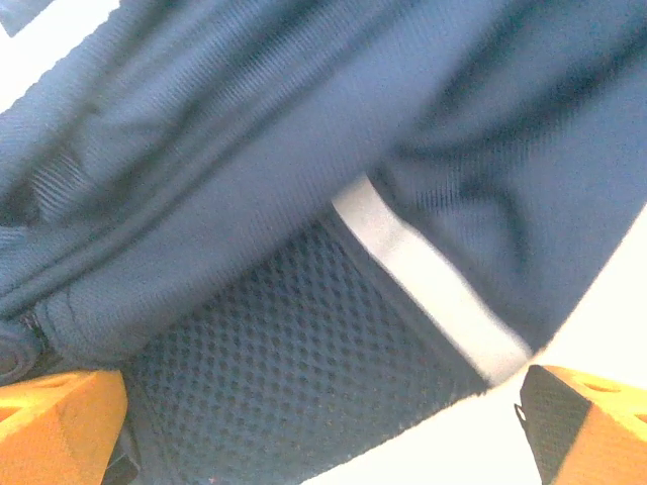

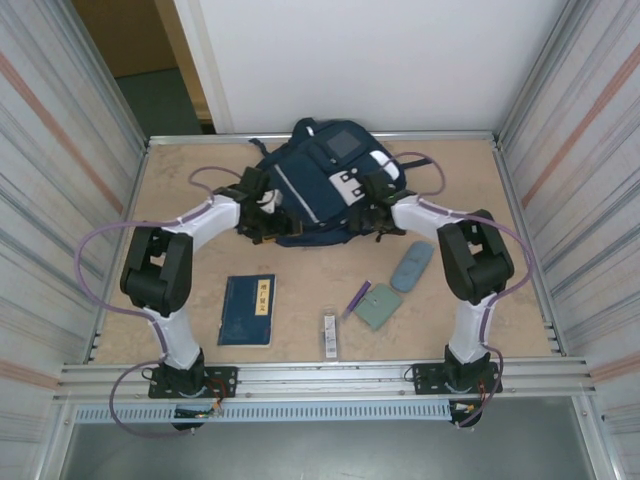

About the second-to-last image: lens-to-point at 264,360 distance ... 11 cm.
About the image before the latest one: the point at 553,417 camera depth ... 8 cm.
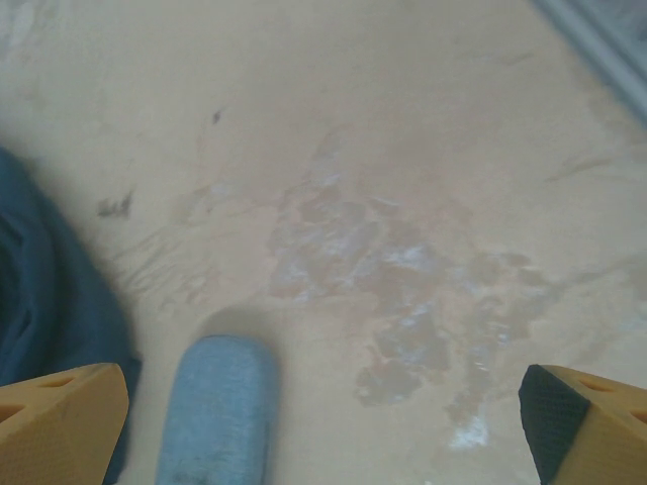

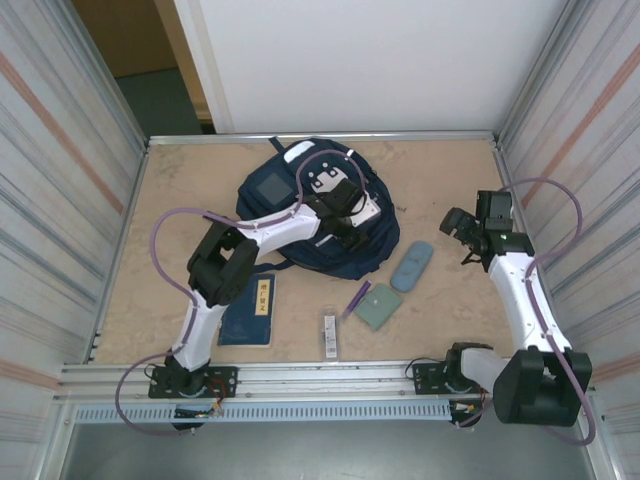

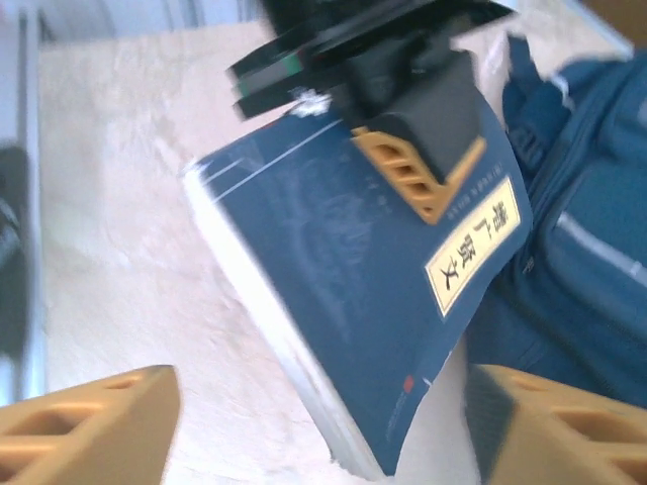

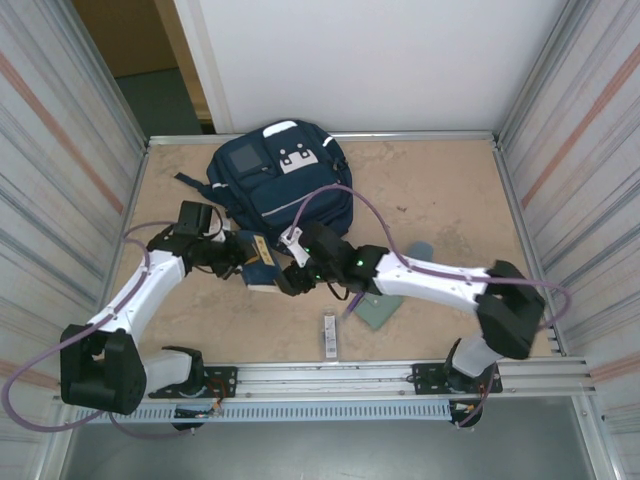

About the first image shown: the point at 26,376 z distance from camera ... 8 cm.
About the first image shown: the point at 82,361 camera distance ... 9 cm.
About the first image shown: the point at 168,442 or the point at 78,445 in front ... The point at 78,445.
